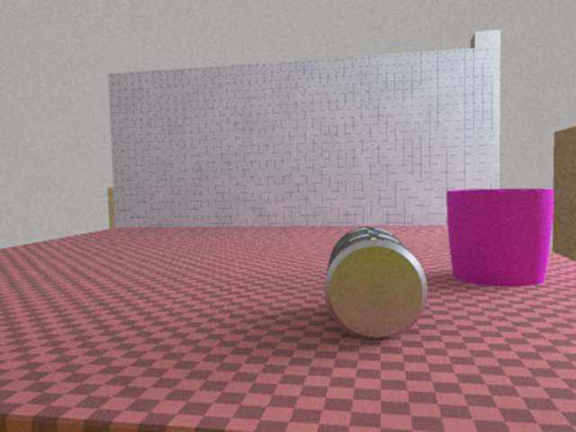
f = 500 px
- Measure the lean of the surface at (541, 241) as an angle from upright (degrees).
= 5
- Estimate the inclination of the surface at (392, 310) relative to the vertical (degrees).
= 0
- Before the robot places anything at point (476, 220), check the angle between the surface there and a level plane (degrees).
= 87
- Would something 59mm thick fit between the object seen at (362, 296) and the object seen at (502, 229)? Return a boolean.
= true
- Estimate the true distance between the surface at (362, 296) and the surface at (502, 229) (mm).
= 241
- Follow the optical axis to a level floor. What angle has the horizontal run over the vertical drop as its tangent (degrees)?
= 86
